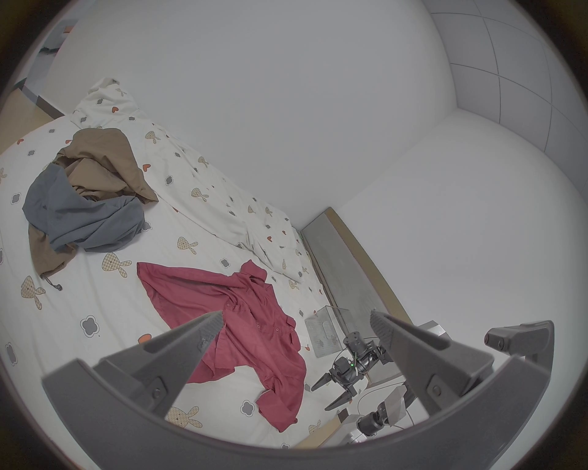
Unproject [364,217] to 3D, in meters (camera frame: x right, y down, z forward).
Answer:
(0.678, -0.178, 1.434)

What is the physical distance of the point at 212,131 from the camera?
820mm

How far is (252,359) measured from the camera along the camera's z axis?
398 millimetres

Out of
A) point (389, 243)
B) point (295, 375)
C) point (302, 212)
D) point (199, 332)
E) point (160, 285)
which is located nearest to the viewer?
point (199, 332)

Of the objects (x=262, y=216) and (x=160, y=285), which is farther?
(x=262, y=216)

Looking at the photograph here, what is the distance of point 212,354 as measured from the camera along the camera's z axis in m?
0.331

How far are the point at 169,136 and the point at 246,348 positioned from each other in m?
1.156

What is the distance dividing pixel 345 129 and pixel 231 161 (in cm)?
88.8

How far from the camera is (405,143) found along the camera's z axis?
1.280 metres

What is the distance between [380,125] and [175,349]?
164.8cm

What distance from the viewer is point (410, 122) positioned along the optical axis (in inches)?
43.77

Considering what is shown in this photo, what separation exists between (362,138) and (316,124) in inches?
17.85

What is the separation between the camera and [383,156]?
1331mm

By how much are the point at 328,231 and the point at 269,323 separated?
3.507ft

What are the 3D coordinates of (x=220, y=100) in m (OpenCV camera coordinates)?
(-0.438, -0.804, 0.713)

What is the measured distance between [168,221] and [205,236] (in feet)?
0.558

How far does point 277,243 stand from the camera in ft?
3.382

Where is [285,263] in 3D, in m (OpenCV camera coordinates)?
(-0.046, 0.160, 0.915)

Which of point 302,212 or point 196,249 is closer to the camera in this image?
point 196,249

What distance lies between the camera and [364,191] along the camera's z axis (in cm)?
155.3

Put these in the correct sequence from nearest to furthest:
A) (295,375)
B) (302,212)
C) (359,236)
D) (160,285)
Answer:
(160,285) → (295,375) → (359,236) → (302,212)

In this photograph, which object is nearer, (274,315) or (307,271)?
(274,315)

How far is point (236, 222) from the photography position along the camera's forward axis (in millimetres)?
743
